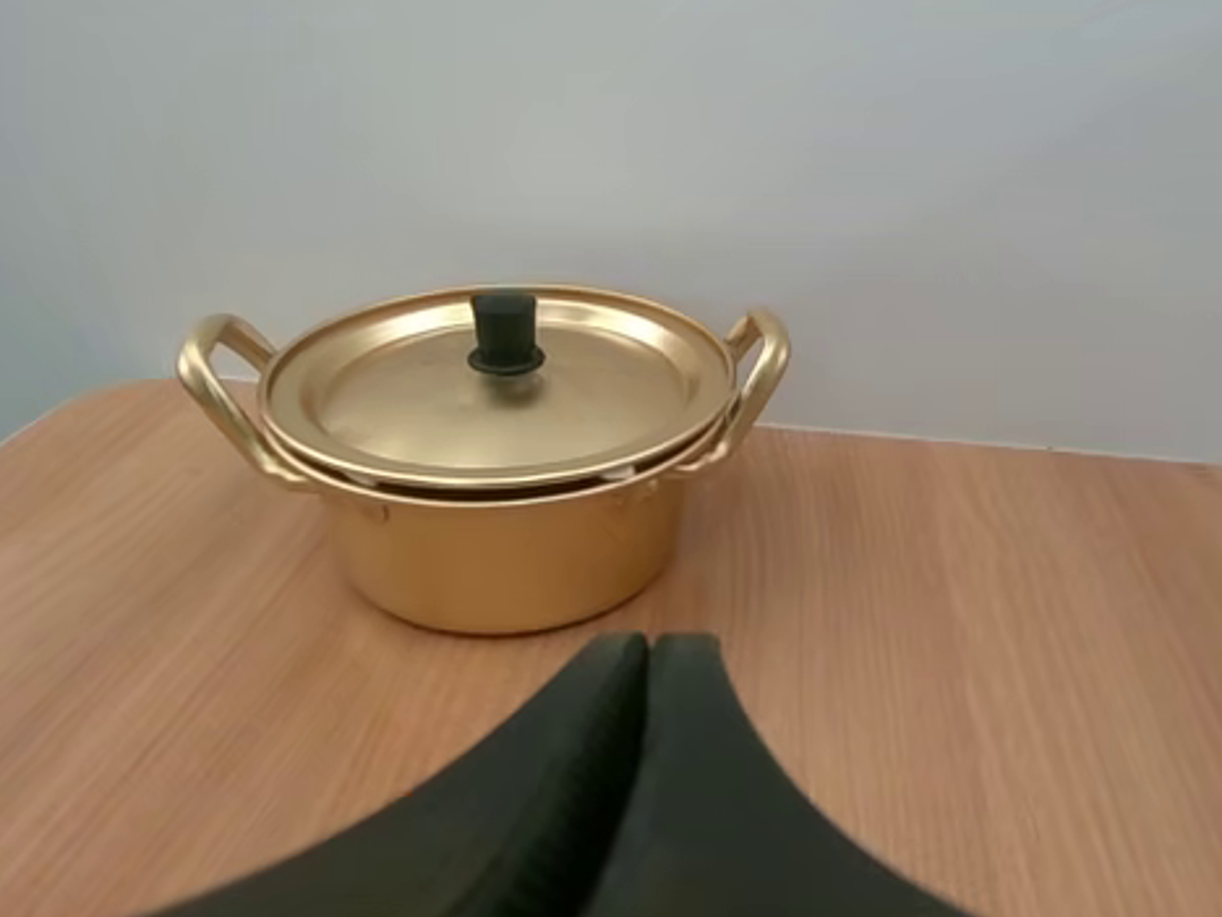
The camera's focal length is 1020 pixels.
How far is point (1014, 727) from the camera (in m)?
0.332
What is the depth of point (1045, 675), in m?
0.355
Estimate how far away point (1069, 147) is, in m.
0.437
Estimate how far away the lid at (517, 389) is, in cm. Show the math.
Real size ≈ 15.9 cm
Opposite edges: (261, 399), (731, 381)
Size in pixels = sqrt((731 - 261)^2 + (399 - 381)^2) = 470 px
Depth = focal length * real size / size in pixels = 1020 * 15.9 / 470 = 34.5 cm
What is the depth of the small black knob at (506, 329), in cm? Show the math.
Real size ≈ 2.9 cm
Opposite edges: (506, 291), (506, 374)
Size in pixels = 374 - 291 = 83 px
Depth = focal length * real size / size in pixels = 1020 * 2.9 / 83 = 35.6 cm
